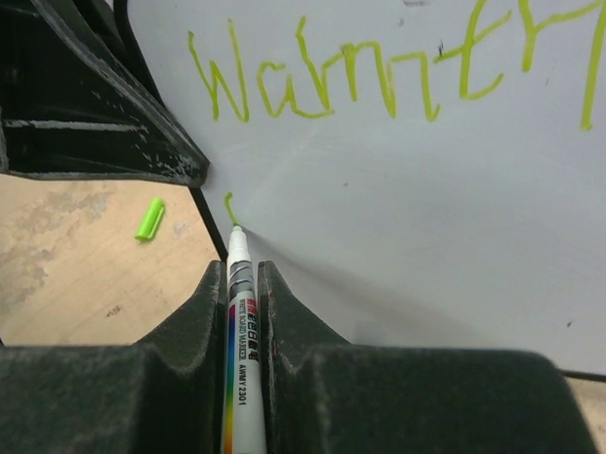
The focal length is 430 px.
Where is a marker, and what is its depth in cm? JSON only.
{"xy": [242, 436], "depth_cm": 8.1}
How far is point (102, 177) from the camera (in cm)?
17.8
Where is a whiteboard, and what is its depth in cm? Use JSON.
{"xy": [434, 173], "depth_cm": 15.3}
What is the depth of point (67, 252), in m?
0.408
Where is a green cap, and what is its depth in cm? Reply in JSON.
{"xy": [144, 234], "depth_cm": 37.2}
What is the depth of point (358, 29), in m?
0.130
